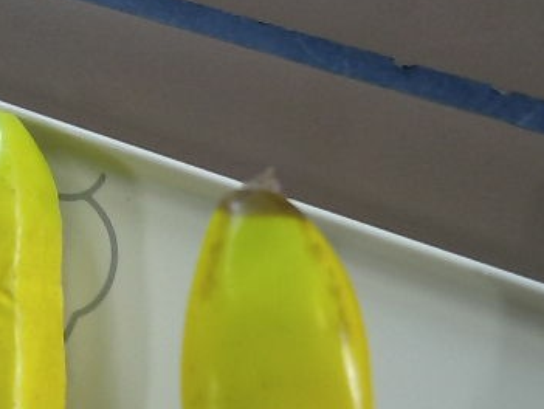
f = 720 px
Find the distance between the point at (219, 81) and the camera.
About 9.4 in
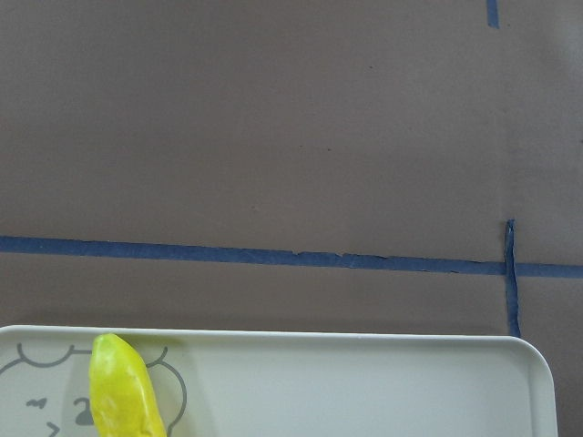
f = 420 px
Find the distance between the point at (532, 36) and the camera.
About 14.5 in
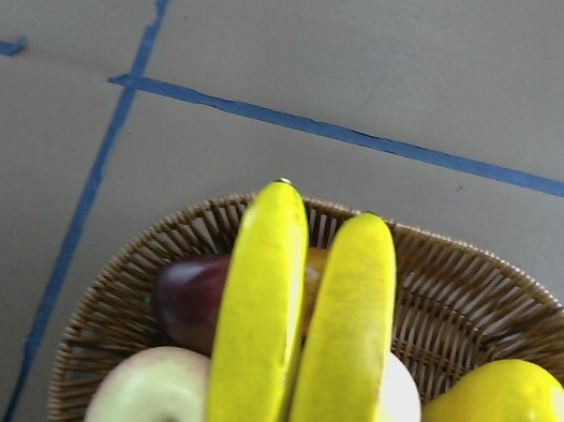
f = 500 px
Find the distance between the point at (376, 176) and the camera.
About 13.4 in
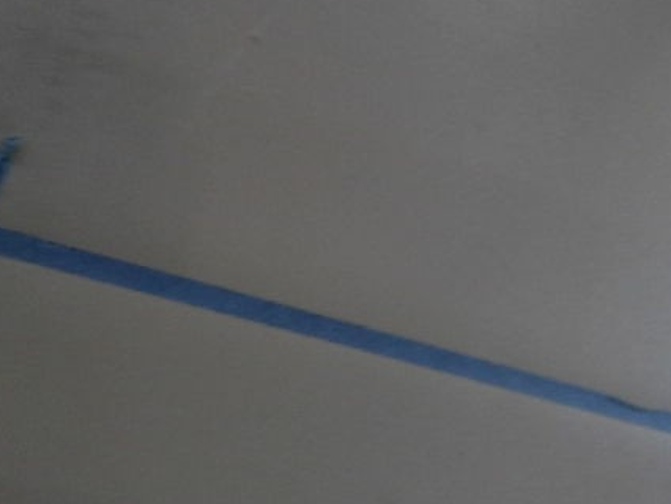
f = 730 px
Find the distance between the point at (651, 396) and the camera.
About 15.3 in
